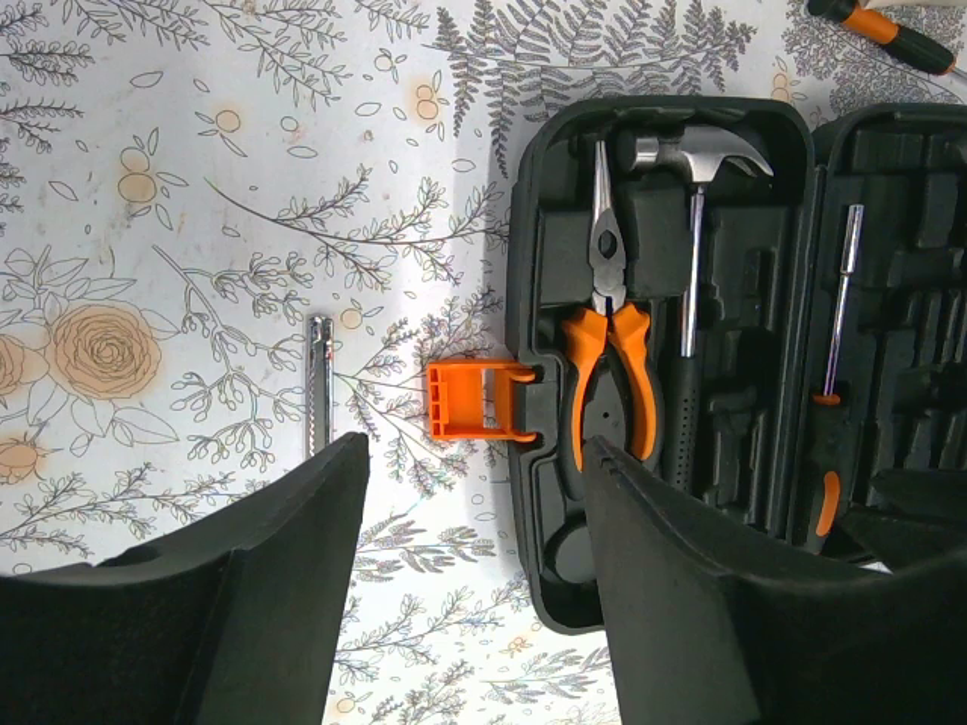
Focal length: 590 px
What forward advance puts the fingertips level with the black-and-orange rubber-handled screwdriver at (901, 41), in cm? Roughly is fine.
Around 23 centimeters.
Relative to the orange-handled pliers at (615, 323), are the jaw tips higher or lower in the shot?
Lower.
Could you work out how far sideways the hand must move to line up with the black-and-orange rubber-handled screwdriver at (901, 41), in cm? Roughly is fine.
Right by 21 centimeters.
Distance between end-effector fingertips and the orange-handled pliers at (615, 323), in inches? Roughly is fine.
Around 5 inches.
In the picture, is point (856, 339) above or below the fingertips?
Above.
